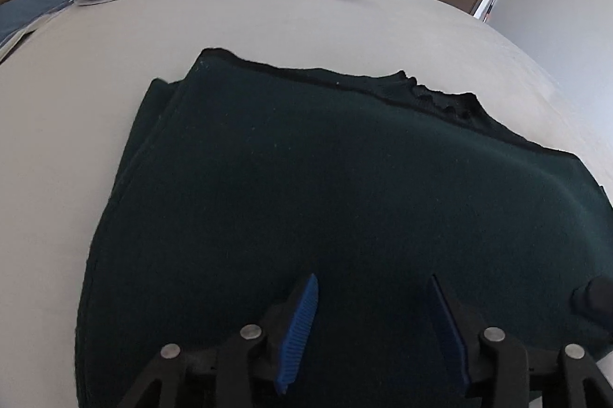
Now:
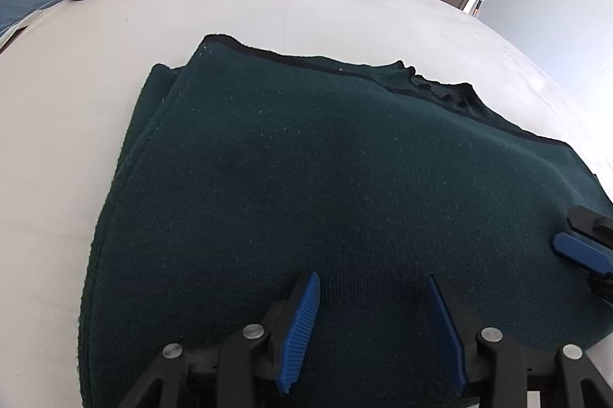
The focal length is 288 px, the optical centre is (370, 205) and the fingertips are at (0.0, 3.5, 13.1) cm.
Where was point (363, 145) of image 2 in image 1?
[355, 164]
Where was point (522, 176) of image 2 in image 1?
[523, 192]
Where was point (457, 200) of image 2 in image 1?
[449, 218]
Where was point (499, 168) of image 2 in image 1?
[498, 184]
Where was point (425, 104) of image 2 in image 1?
[424, 118]
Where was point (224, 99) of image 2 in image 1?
[219, 118]
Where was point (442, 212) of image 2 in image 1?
[433, 231]
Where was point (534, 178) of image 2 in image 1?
[535, 194]
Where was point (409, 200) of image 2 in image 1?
[400, 218]
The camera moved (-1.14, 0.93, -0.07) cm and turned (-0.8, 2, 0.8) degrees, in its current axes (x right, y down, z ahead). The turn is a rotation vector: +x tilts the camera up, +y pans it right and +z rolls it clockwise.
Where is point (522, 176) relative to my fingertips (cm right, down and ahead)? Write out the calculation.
Same point in image 1: (523, 192)
Lens distortion: too large to triangulate
Estimated depth ≈ 20.7 cm
Right of the camera ≈ 12.3 cm
Down from the camera ≈ -2.3 cm
Offset = (right, down, depth) − fingertips = (12.3, -2.3, 20.7) − (0.0, 3.5, 13.1) = (12.3, -5.8, 7.6) cm
If I closed now, would that point be between the fingertips? no
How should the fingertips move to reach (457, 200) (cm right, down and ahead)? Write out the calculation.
Same point in image 1: (449, 218)
Lens distortion: small
Corrected for the turn = (449, 218) rotated by (0.8, -2, -0.8) degrees = (438, 213)
Disparity in x = 438 − 457 = -19 px
Pixels from centre = 438 − 370 = 68 px
Depth = (focal length × move right − pixels from centre × move ahead) ÷ disparity = (288 × (-1.14) − 68 × (-0.07)) ÷ (-19) = (-328.32 − (-4.76)) ÷ (-19) = -323.56 ÷ (-19) = 17.0 cm
Right of the camera ≈ 5.3 cm
Down from the camera ≈ -0.3 cm
Offset = (right, down, depth) − fingertips = (5.3, -0.3, 17.0) − (0.0, 3.5, 13.1) = (5.3, -3.8, 3.9) cm
If I closed now, would that point be between the fingertips? no
